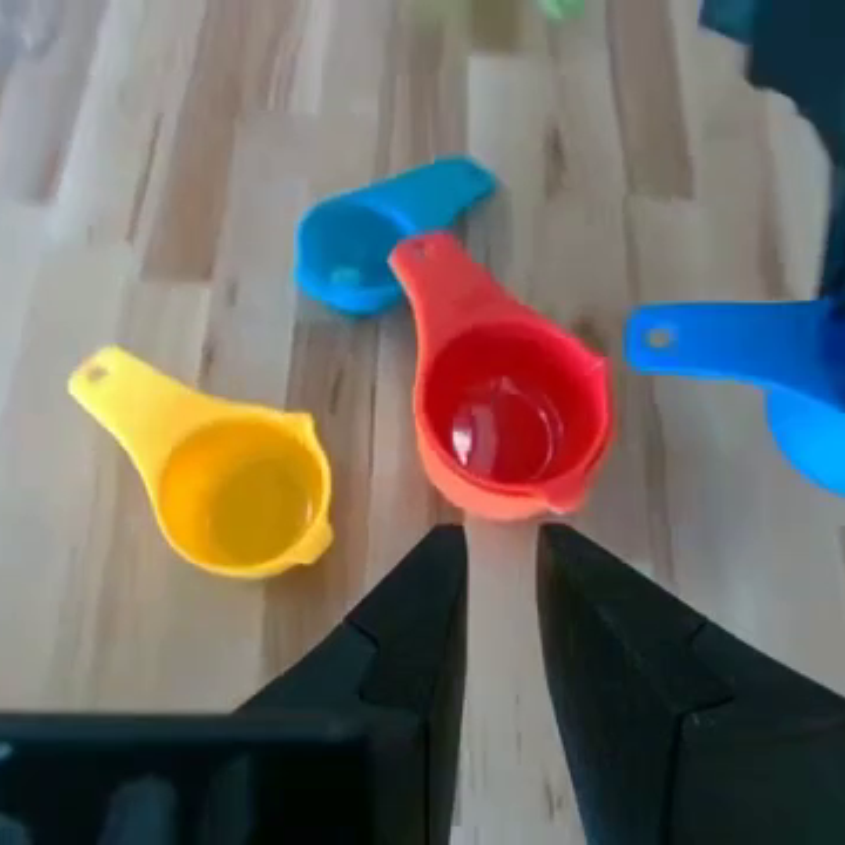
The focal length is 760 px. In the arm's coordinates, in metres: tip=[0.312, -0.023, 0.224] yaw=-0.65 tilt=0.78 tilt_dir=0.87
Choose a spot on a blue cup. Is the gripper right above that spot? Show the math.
Blue cup: at (364, 221)
Spot straight below the gripper: (437, 705)
Error right in the image ≈ -0.039 m
Error up in the image ≈ 0.229 m
Image right, in the arm's axes = (cos(yaw), sin(yaw)) = (cos(-0.65), sin(-0.65)) = (0.796, -0.605)
Image up, in the arm's axes = (-sin(yaw), cos(yaw)) = (0.605, 0.796)
Move = error right * image right + error up * image up = -0.039 * (0.796, -0.605) + 0.229 * (0.605, 0.796) = (0.108, 0.206) m
New position = tip + move = (0.312, -0.023) + (0.108, 0.206) = (0.420, 0.183) m
Length of the move = sqrt(0.108^2 + 0.206^2) = 0.233 m
Lined up (within 0.02 m)? 0.233 >= 0.02, so no
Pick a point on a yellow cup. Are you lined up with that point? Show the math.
Yellow cup: at (228, 456)
Spot straight below the gripper: (437, 705)
Error right in the image ≈ -0.096 m
Error up in the image ≈ 0.104 m
Image right, in the arm's axes = (cos(yaw), sin(yaw)) = (cos(-0.65), sin(-0.65)) = (0.796, -0.605)
Image up, in the arm's axes = (-sin(yaw), cos(yaw)) = (0.605, 0.796)
Move = error right * image right + error up * image up = -0.096 * (0.796, -0.605) + 0.104 * (0.605, 0.796) = (-0.013, 0.141) m
New position = tip + move = (0.312, -0.023) + (-0.013, 0.141) = (0.299, 0.118) m
Length of the move = sqrt((-0.013)^2 + 0.141^2) = 0.142 m
Lined up (within 0.02 m)? 0.142 >= 0.02, so no
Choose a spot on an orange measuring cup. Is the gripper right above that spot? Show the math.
Orange measuring cup: at (510, 379)
Spot straight below the gripper: (437, 705)
Error right in the image ≈ 0.032 m
Error up in the image ≈ 0.143 m
Image right, in the arm's axes = (cos(yaw), sin(yaw)) = (cos(-0.65), sin(-0.65)) = (0.796, -0.605)
Image up, in the arm's axes = (-sin(yaw), cos(yaw)) = (0.605, 0.796)
Move = error right * image right + error up * image up = 0.032 * (0.796, -0.605) + 0.143 * (0.605, 0.796) = (0.112, 0.094) m
New position = tip + move = (0.312, -0.023) + (0.112, 0.094) = (0.424, 0.071) m
Length of the move = sqrt(0.112^2 + 0.094^2) = 0.146 m
Lined up (within 0.02 m)? 0.146 >= 0.02, so no
